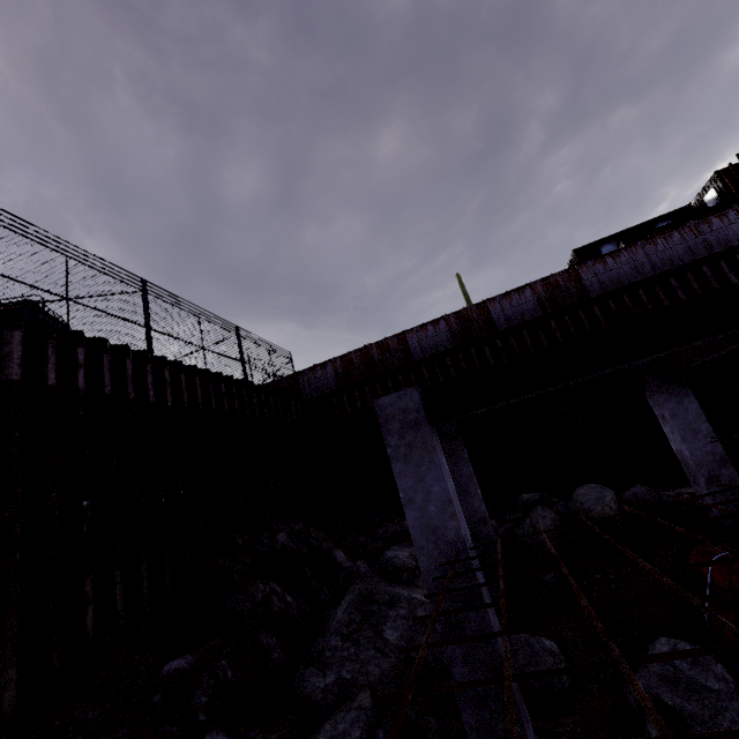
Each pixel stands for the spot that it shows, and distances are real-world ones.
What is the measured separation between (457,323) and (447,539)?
13.9 m

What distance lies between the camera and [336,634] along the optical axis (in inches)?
254

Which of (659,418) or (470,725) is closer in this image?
(470,725)

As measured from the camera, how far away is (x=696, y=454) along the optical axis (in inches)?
305

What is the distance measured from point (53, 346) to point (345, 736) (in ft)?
24.5

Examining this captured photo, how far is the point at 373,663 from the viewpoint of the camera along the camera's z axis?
236 inches

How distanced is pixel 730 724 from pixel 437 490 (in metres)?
3.89

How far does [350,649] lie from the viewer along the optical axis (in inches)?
243

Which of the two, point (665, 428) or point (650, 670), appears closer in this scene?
point (650, 670)

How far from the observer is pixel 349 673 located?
5.75m

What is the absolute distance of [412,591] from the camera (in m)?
7.91

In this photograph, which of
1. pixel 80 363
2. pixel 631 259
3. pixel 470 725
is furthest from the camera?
pixel 631 259

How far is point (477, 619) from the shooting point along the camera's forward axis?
4.05 meters

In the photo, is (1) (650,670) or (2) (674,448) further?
(2) (674,448)

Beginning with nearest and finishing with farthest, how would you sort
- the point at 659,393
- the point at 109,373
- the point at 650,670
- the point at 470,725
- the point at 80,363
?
the point at 470,725
the point at 650,670
the point at 80,363
the point at 109,373
the point at 659,393

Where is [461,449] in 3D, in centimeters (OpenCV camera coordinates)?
(229, 201, 923)

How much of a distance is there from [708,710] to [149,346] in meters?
11.7

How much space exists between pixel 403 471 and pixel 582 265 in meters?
15.6

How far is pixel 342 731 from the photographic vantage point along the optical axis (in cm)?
452

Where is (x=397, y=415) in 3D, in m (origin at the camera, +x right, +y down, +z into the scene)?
(0.37, 0.59, 4.80)

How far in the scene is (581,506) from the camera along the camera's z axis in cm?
898

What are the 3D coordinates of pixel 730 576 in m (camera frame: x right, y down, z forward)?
(5.42, 3.11, 5.55)

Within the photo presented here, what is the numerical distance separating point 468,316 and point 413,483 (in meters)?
13.8
